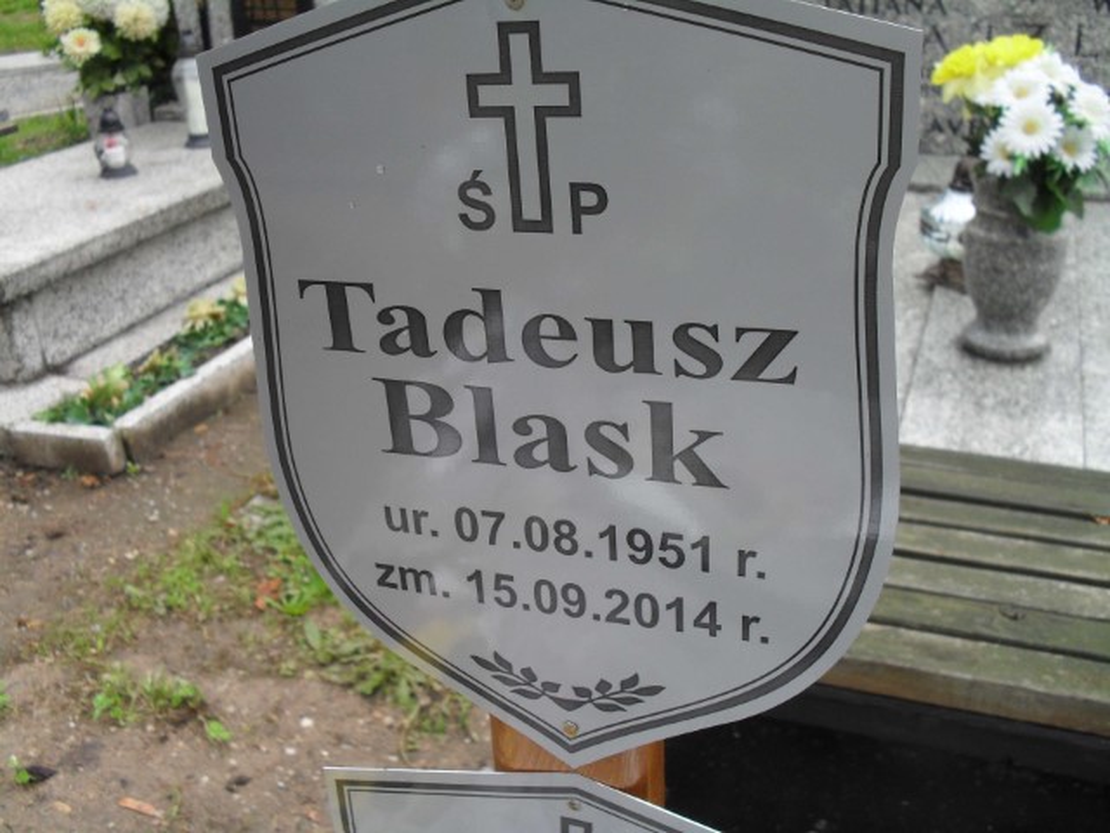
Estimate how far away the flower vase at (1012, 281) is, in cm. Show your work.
Edges: (995, 181), (964, 351)
True span ≈ 23.9 cm
Span in the image = √((995 − 964)² + (351 − 181)²) = 173 px
Focal length ≈ 1120 px
Distance from the camera = focal length × true span / span in the image = 1120 × 23.9 / 173 = 154.7 cm
